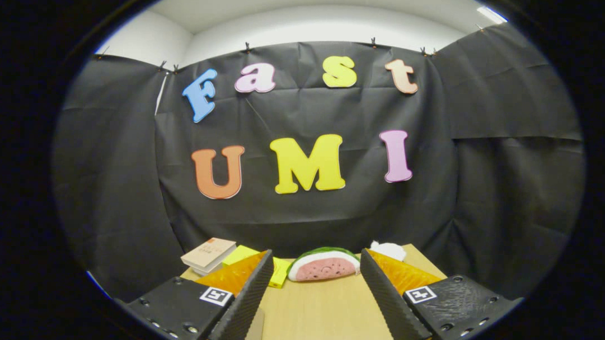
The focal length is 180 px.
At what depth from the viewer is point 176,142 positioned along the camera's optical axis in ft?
2.993

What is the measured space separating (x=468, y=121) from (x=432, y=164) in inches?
15.59

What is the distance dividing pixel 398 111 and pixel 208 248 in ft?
4.223

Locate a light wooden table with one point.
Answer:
(321, 320)

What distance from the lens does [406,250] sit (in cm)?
66.3

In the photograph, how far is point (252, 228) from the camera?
88.6 centimetres

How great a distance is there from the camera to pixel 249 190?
896 millimetres

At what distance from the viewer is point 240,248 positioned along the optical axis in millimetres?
707

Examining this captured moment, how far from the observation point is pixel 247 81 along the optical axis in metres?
0.894

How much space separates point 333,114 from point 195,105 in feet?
2.795

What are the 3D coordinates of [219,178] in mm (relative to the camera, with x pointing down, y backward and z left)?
(48, -910, 458)

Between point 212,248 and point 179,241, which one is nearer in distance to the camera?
point 212,248

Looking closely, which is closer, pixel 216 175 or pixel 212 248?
pixel 212 248

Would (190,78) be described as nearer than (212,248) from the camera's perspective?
No

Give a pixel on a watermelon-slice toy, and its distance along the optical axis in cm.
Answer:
(324, 264), 57.9 cm

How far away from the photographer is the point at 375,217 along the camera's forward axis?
0.867 metres

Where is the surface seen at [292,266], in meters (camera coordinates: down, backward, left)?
(0.425, -0.600, 0.047)

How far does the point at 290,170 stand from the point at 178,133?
2.564 feet

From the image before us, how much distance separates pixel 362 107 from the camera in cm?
86.0
